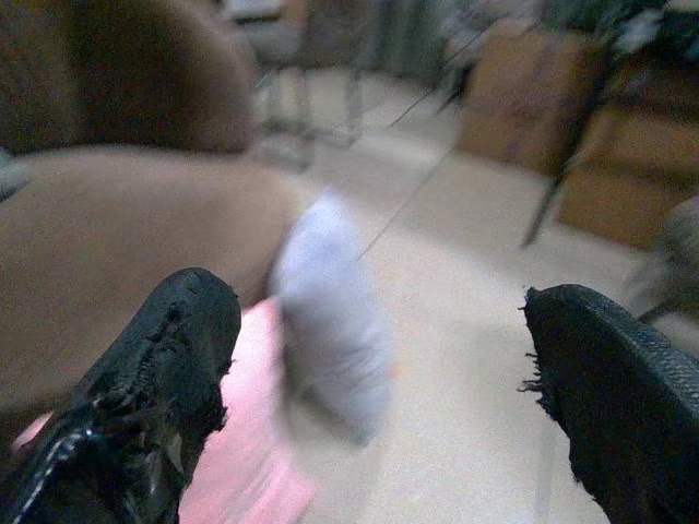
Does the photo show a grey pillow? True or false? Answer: True
